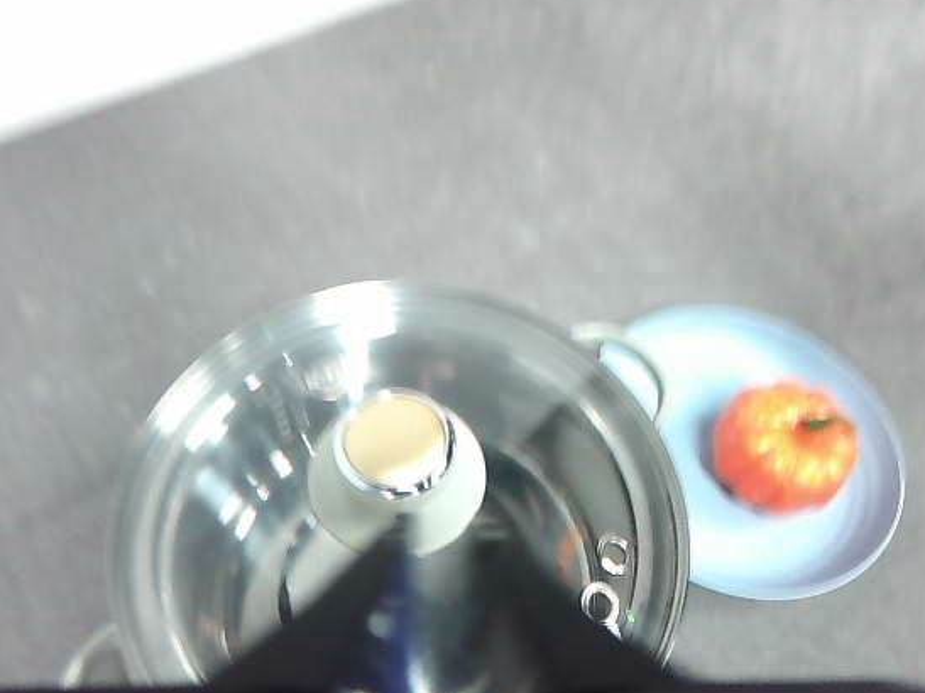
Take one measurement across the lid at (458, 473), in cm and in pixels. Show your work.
Actual size ≈ 24.0 cm
Edges: (120, 489), (671, 463)
Size in pixels = √((671 - 120)² + (489 - 463)²) = 552 px
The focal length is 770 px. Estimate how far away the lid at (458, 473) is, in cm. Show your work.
Distance = focal length × actual size / size in pixels = 770 × 24.0 / 552 = 33.5 cm
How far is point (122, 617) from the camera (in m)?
0.299
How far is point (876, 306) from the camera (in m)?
0.565
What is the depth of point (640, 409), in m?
0.356
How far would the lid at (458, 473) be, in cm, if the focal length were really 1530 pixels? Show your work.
Distance = focal length × actual size / size in pixels = 1530 × 24.0 / 552 = 66.5 cm
